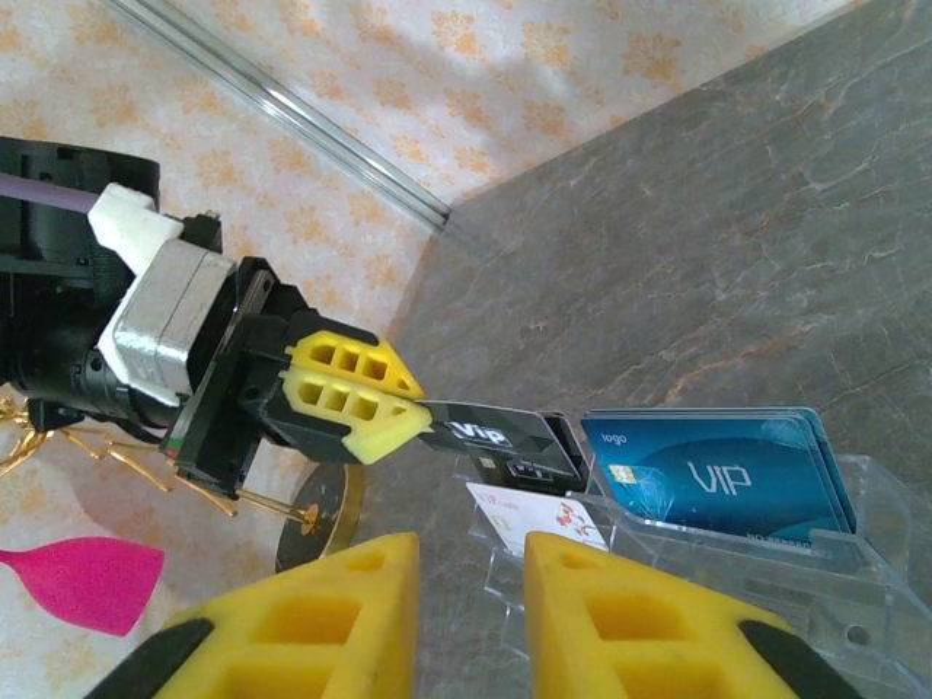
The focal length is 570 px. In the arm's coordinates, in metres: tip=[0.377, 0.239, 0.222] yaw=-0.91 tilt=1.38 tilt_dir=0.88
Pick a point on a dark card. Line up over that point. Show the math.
Dark card: at (488, 431)
Spot straight below the gripper: below the image
Error right in the image ~ -0.076 m
Error up in the image ~ 0.112 m
Image right, in the arm's axes = (cos(yaw), sin(yaw)) = (cos(-0.91), sin(-0.91)) = (0.614, -0.790)
Image up, in the arm's axes = (-sin(yaw), cos(yaw)) = (0.790, 0.614)
Move = error right * image right + error up * image up = -0.076 * (0.614, -0.790) + 0.112 * (0.790, 0.614) = (0.042, 0.129) m
New position = tip + move = (0.377, 0.239) + (0.042, 0.129) = (0.419, 0.368) m
Distance to move = sqrt(0.042**2 + 0.129**2) = 0.136 m
Lined up already (within 0.02 m)? 0.136 >= 0.02, so no
